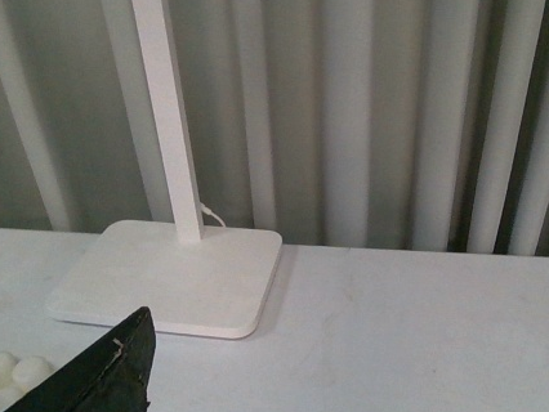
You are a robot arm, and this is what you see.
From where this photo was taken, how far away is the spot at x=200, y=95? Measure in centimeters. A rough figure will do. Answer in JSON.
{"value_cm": 58}

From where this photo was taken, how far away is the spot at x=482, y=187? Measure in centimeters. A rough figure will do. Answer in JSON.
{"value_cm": 53}

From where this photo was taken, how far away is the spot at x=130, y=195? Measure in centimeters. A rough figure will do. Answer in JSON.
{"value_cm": 66}

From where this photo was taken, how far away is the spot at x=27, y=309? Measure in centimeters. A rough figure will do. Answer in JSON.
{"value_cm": 51}

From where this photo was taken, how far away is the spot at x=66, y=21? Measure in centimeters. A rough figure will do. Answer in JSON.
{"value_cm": 57}

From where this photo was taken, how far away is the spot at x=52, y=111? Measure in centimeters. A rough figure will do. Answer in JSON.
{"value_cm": 62}

